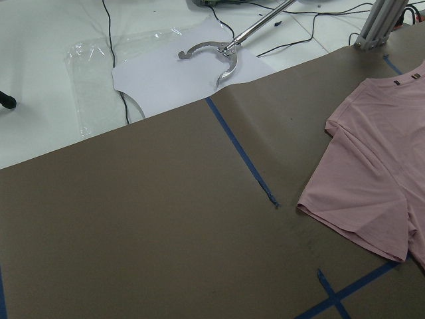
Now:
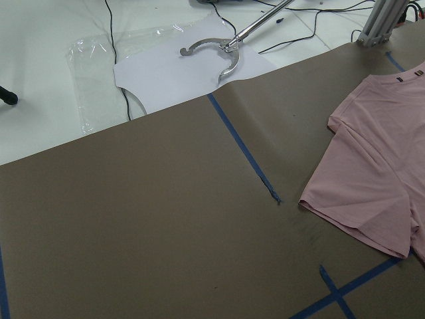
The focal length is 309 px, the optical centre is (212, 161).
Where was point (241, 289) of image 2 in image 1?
[239, 293]
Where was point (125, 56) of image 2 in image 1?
[124, 59]
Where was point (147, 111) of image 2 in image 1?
[146, 115]
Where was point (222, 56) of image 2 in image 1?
[220, 60]
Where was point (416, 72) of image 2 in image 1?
[413, 75]
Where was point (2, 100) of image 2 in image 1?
[1, 104]
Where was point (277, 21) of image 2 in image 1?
[275, 24]
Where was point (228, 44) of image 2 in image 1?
[226, 48]
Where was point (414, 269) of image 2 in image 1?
[411, 273]
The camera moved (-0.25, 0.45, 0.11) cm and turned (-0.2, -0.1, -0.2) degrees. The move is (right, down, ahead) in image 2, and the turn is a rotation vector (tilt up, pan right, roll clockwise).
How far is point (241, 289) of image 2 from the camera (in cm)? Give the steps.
Match in image 1: (239, 293)
Lens distortion: small
Without the rotation = (239, 293) rotated by (0.2, 0.1, 0.2) degrees = (239, 292)
Parallax in y = 292 - 289 = 3 px, too small to triangulate
Estimated depth: about 41.7 cm
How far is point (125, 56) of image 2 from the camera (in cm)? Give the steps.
Match in image 1: (124, 59)
Lens distortion: small
Without the rotation = (124, 59) rotated by (0.2, 0.1, 0.2) degrees = (125, 58)
Parallax in y = 58 - 56 = 2 px, too small to triangulate
Estimated depth: about 79.1 cm
